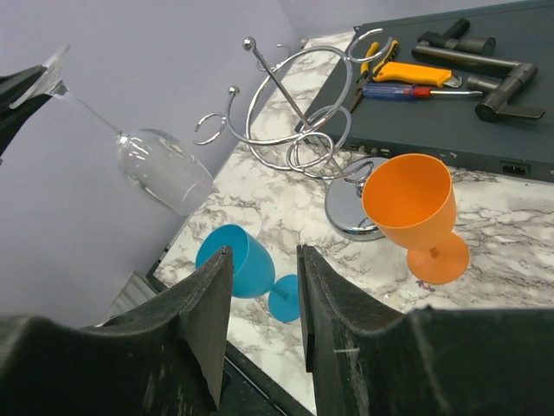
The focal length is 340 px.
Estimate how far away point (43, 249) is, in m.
0.637
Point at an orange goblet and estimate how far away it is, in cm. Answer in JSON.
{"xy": [409, 198], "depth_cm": 37.7}
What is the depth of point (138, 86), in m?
0.682
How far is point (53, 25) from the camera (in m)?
0.567
